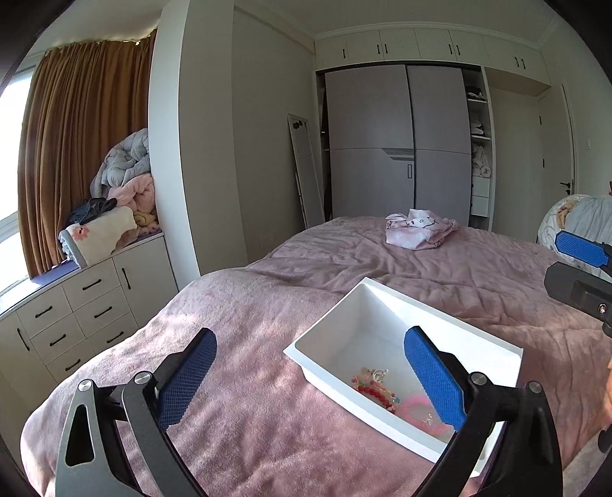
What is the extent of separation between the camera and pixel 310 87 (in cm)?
201.8

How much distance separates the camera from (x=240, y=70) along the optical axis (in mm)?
1226

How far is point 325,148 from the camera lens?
2.373 metres

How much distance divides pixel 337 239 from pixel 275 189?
3.472 ft

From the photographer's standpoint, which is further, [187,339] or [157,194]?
[157,194]

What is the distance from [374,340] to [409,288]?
231 mm

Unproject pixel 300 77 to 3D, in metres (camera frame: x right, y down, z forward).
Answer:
(-0.082, -1.900, 1.834)

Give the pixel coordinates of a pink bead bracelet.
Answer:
(415, 415)

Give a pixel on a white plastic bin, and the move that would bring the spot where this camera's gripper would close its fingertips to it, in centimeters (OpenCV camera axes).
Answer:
[325,337], offset (2.6, 7.6, 21.4)

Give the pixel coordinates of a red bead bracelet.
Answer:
(373, 394)

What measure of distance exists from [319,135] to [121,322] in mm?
2468

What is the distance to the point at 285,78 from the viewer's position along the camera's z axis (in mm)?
1664

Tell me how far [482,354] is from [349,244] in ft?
2.342

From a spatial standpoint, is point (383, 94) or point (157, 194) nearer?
point (157, 194)

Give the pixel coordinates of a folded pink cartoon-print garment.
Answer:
(419,228)

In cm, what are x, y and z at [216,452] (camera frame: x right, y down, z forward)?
(-12.1, 24.7, 21.6)

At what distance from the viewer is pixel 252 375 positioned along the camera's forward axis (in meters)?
0.345

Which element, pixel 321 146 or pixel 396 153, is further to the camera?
pixel 321 146

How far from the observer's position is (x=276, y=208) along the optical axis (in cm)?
186.7

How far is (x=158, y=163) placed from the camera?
1040mm

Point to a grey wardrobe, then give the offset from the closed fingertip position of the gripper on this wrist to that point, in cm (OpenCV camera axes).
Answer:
(398,142), offset (88.6, -123.8, 184.6)

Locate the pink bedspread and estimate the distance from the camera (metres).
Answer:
(459, 275), 0.644 metres

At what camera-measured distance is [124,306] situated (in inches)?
40.53
